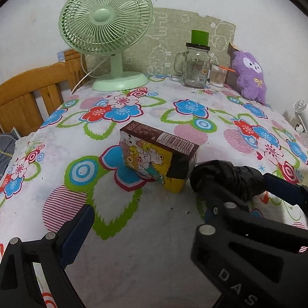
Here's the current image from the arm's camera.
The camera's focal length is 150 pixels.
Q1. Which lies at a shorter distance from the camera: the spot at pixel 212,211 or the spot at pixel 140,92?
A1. The spot at pixel 212,211.

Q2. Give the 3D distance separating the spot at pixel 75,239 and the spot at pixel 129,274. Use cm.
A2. It's about 5 cm.

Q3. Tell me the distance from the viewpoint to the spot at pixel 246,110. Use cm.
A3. I'd estimate 32 cm.

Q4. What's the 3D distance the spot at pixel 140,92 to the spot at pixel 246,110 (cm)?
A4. The distance is about 28 cm.

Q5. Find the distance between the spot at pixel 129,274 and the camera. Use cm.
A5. Maybe 9 cm.

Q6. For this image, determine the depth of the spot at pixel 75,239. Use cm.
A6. The depth is 7 cm.

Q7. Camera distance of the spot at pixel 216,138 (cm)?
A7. Close to 21 cm.

